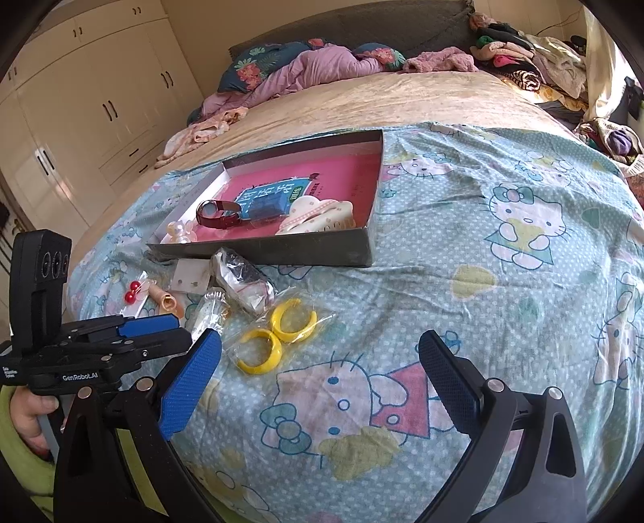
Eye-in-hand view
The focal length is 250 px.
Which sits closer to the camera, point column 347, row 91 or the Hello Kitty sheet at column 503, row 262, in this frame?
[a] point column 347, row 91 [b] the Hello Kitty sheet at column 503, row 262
[b]
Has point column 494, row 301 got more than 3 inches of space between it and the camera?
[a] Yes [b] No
[a]
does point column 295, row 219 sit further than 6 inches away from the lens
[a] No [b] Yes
[b]
